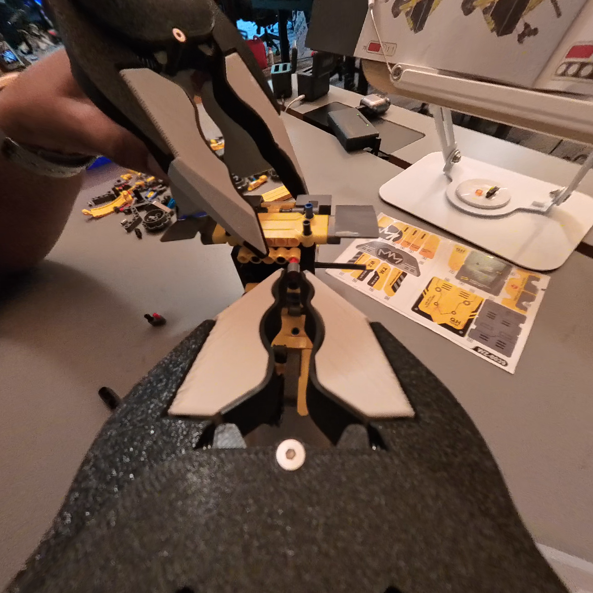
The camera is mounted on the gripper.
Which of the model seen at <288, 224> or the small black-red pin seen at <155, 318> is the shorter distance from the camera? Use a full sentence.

Of the model seen at <288, 224> and the small black-red pin seen at <155, 318>, the shallower in depth is the model.

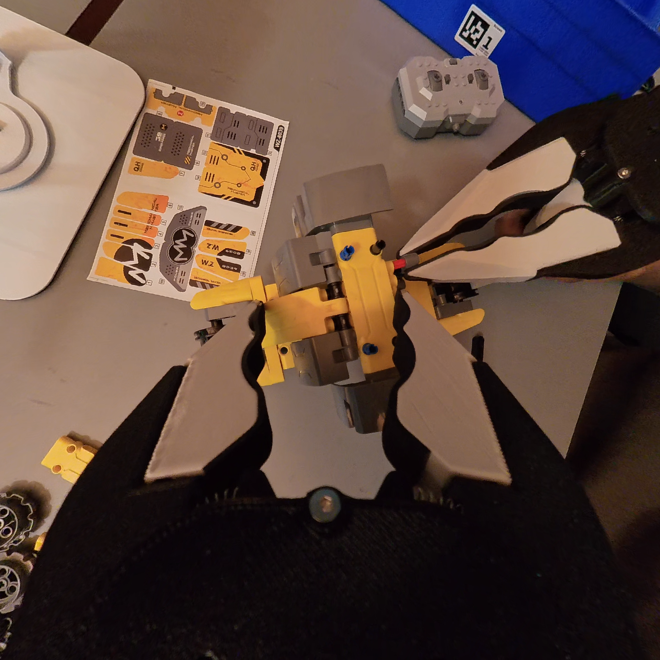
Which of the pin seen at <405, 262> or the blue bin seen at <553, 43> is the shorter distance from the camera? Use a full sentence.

Of the pin seen at <405, 262> and the blue bin seen at <553, 43>, the shallower in depth is the pin.

